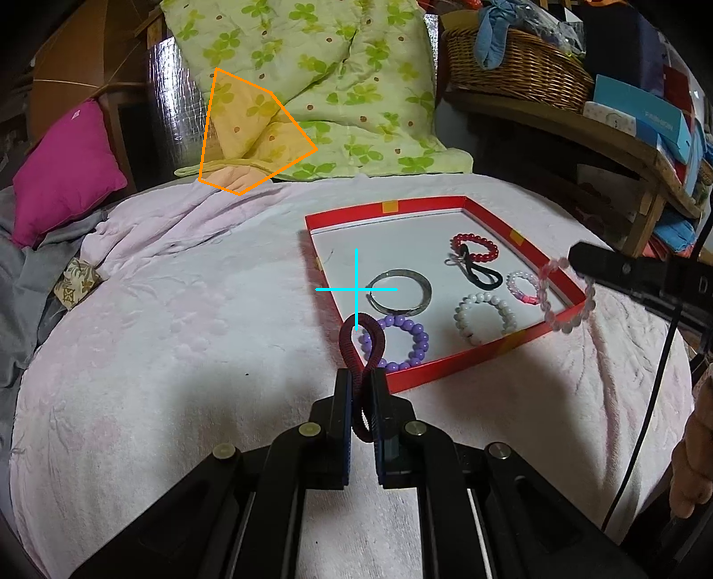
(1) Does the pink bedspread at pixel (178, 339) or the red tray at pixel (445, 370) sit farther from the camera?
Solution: pink bedspread
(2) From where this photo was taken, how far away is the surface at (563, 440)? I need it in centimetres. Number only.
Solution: 15
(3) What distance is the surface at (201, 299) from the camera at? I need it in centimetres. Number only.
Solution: 29
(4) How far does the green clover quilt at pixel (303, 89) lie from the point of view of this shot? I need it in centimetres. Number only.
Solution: 62
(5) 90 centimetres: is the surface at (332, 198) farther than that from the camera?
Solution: no
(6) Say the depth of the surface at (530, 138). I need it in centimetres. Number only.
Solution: 77
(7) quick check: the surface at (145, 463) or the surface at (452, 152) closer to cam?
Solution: surface at (145, 463)
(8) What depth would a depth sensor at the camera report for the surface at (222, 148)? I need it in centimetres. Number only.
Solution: 65
